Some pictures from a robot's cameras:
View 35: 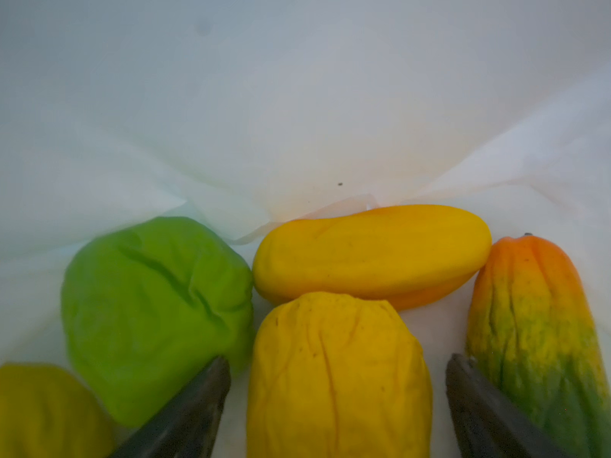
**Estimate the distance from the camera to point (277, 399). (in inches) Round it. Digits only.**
3

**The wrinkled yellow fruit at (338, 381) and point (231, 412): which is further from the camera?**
point (231, 412)

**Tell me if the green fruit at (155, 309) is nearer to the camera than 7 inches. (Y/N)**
Y

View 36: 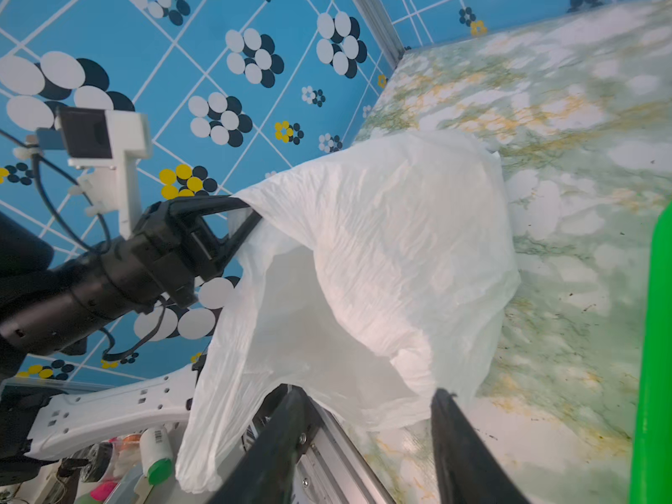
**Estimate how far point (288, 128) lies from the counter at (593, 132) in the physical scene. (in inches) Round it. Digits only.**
23

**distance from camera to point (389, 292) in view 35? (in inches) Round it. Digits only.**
4

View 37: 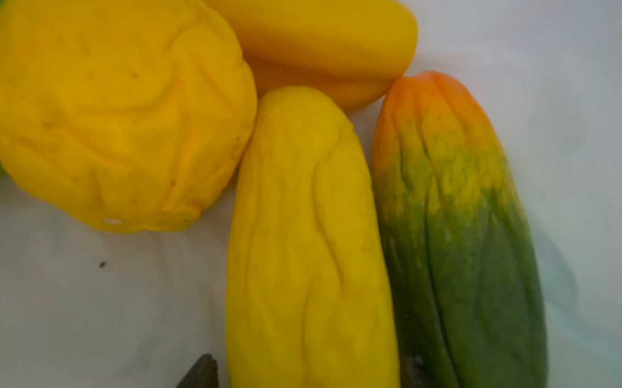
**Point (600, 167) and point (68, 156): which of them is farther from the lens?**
point (600, 167)

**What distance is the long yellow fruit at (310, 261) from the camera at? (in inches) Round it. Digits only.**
3

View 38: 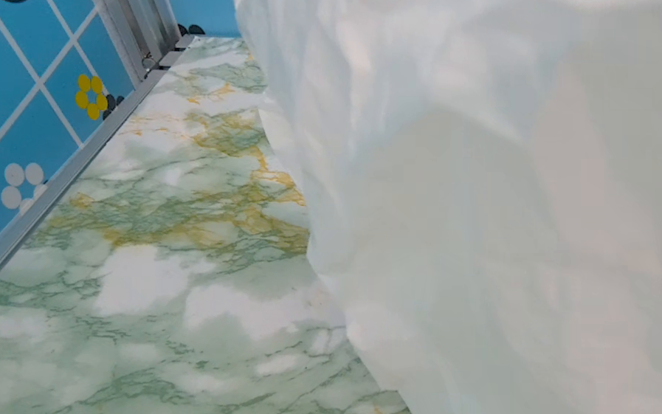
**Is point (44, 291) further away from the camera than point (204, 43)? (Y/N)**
N

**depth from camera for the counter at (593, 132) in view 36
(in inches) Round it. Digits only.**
13

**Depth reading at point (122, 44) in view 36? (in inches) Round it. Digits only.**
20

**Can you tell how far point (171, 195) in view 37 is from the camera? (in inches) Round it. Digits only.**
3

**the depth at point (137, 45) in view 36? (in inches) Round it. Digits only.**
20

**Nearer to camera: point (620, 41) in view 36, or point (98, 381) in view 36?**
point (620, 41) in view 36

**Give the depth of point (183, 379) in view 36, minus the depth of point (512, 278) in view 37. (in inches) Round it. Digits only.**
13

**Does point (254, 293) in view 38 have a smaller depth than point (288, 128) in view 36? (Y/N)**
Y

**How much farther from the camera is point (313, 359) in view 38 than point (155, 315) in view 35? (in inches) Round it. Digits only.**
4

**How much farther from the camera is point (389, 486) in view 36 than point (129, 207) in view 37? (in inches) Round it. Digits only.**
10

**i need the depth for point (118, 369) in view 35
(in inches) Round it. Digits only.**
4

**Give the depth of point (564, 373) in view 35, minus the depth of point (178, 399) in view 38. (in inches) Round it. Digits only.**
-5

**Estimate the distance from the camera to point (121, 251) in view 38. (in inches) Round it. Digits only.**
11

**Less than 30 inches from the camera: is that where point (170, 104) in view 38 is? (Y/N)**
Y

